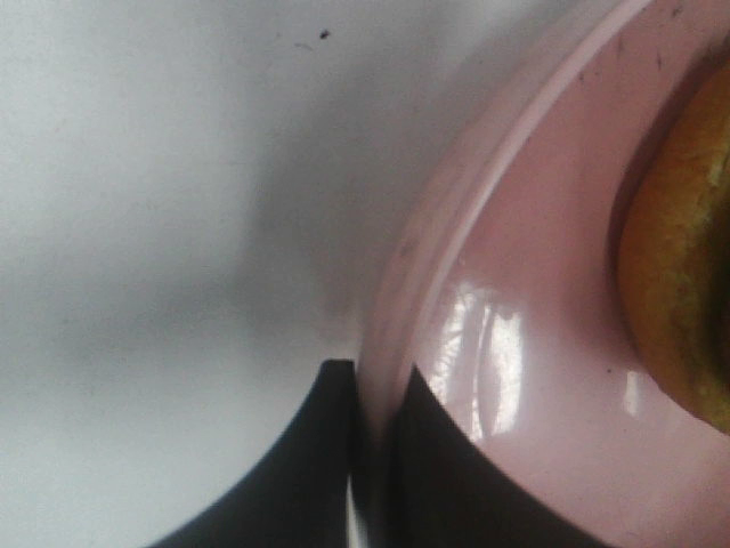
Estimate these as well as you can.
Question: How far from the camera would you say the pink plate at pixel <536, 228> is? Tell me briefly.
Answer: Close to 0.116m.

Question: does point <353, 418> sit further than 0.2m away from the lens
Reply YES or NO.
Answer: NO

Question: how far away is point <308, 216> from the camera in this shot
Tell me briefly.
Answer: 0.132m, roughly.

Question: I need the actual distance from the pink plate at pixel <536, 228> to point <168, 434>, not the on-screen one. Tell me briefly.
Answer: approx 0.096m

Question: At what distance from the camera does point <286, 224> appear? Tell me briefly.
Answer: Estimated at 0.131m.

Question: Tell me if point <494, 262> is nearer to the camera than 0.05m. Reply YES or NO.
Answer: NO

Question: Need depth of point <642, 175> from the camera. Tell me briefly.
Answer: About 0.123m.

